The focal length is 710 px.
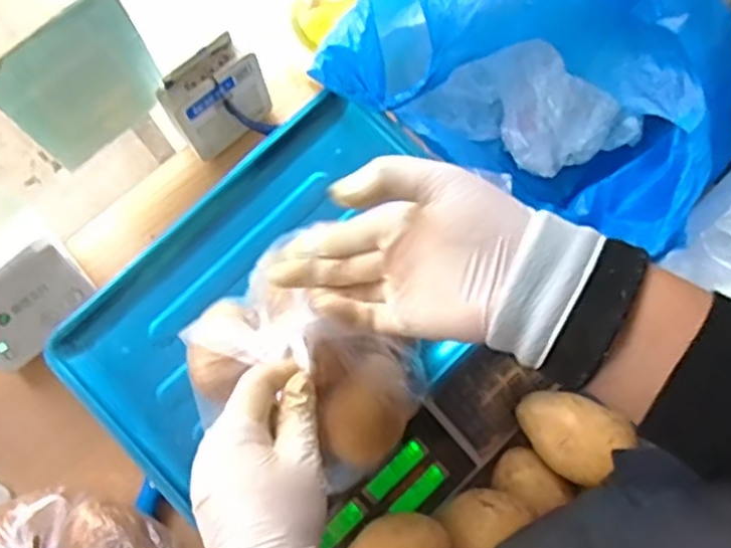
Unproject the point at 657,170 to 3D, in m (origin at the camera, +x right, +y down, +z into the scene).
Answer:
(0.236, -0.084, 0.585)

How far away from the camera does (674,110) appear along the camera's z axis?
0.563 meters

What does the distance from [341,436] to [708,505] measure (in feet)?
0.859

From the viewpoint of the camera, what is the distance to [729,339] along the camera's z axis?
350mm

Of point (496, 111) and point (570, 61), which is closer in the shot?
point (570, 61)

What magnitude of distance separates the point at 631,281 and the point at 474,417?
0.304 meters

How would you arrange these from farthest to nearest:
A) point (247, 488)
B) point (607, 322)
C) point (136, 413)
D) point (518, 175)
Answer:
1. point (518, 175)
2. point (136, 413)
3. point (247, 488)
4. point (607, 322)

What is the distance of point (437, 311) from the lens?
1.248ft

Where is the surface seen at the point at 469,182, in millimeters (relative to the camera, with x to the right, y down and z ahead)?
(52, -45, 357)

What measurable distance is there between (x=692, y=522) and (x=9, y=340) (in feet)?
1.914

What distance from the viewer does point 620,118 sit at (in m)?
0.633

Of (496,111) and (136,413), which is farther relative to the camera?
(496,111)

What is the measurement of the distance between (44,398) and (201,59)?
0.369m

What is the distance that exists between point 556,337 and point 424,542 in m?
0.273

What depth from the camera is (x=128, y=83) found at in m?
0.606

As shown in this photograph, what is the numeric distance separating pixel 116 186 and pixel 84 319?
0.980 m

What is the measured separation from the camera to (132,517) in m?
0.577

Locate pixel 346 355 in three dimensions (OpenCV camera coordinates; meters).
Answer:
(-0.012, 0.053, 0.463)

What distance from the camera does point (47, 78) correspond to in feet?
1.745

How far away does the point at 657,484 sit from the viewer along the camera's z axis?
36.5 centimetres

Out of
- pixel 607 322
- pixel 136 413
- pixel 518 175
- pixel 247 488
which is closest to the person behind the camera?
pixel 607 322

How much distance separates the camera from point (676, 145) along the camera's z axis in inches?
22.08
